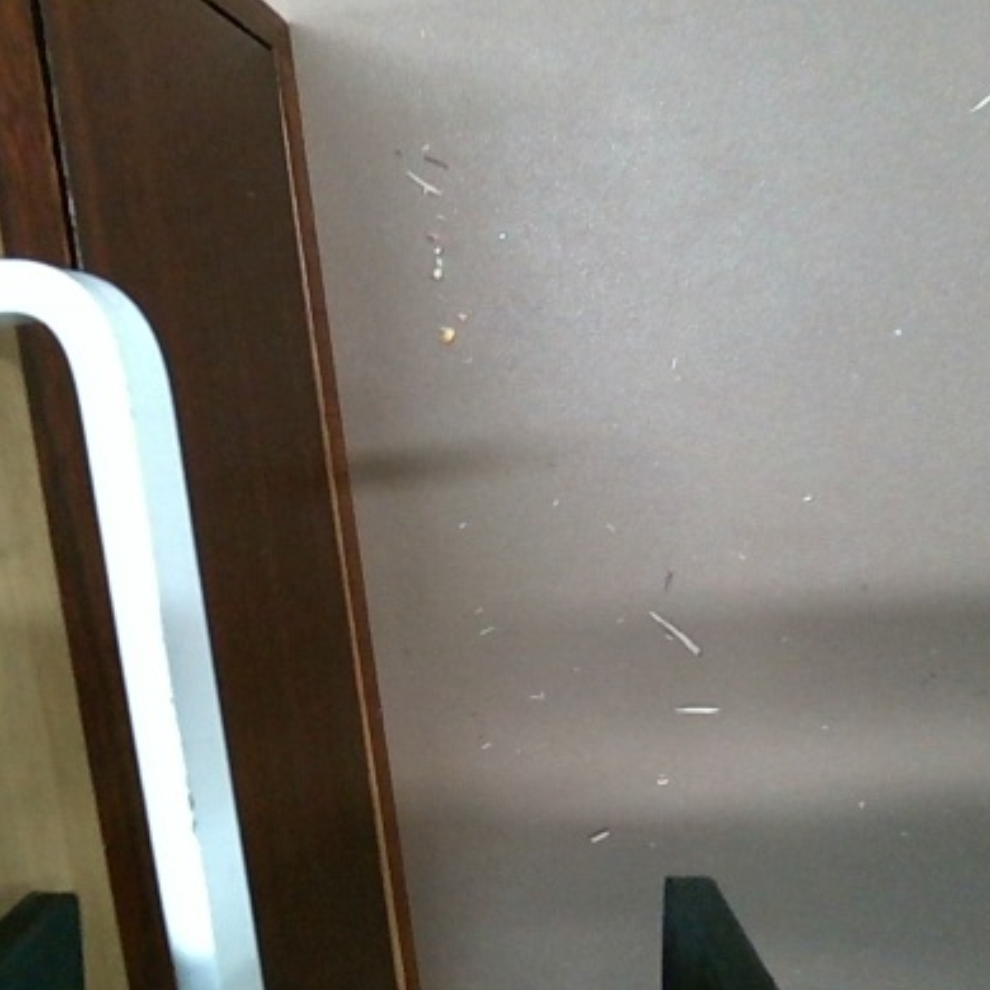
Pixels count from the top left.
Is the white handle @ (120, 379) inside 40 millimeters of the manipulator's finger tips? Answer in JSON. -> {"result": false}
